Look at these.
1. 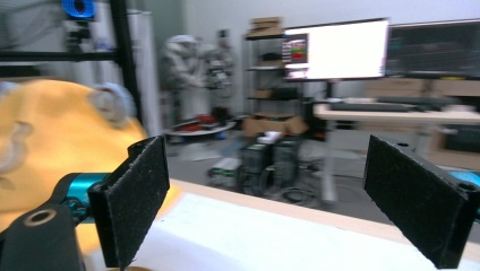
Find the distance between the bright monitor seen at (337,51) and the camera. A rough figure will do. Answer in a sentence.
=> In this image, the depth of the bright monitor seen at (337,51) is roughly 5 ft.
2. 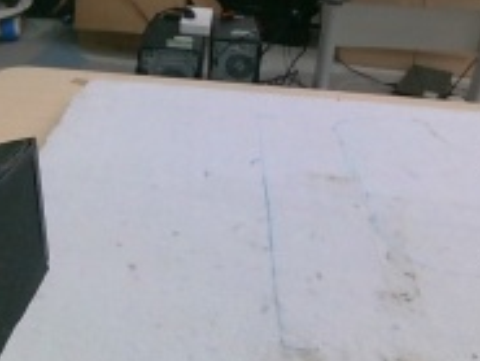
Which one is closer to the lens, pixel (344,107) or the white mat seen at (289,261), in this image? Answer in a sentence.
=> Measured from the camera, the closer of pixel (344,107) and the white mat seen at (289,261) is the white mat seen at (289,261).
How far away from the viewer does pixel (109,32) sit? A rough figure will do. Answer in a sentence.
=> The camera is separated from pixel (109,32) by 8 ft.
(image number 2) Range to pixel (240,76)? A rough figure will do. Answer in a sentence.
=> The estimated depth of pixel (240,76) from the camera is 6 ft.
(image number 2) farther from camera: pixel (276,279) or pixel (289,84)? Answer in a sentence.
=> Out of pixel (276,279) and pixel (289,84), the one further from the camera is pixel (289,84).
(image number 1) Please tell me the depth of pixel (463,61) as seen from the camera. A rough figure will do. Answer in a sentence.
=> The camera sees pixel (463,61) at a depth of 5 ft.
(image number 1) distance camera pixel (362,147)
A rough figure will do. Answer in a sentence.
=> The z-distance from the camera to pixel (362,147) is 6 ft.
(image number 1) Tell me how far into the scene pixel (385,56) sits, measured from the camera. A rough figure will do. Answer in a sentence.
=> Seen from the camera, pixel (385,56) lies at a depth of 5 ft.
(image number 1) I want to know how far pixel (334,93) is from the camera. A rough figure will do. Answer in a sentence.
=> As far as I can tell, pixel (334,93) is 6 ft from the camera.
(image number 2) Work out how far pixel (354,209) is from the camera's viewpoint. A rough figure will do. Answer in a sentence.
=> The camera is separated from pixel (354,209) by 1 ft.
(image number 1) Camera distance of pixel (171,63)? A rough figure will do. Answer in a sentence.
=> The photo places pixel (171,63) at a depth of 9 ft.
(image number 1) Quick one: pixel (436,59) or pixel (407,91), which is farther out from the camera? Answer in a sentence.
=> For pixel (407,91) versus pixel (436,59), the deeper object is pixel (407,91).
